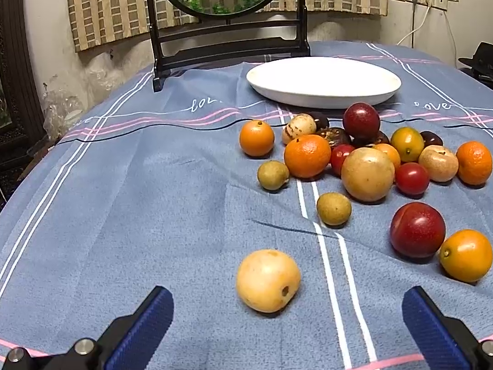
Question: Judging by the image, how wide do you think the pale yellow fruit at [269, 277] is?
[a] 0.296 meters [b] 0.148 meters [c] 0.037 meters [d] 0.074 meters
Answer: [c]

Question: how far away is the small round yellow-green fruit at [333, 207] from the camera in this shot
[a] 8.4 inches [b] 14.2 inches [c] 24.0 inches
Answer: [a]

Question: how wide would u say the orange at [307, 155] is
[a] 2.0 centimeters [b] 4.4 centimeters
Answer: [b]

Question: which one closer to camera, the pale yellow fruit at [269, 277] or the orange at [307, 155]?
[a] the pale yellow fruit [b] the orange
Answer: [a]

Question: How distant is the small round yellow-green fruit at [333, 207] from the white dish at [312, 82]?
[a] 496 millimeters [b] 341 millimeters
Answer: [b]

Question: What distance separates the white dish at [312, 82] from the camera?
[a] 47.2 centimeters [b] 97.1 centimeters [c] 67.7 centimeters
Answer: [a]

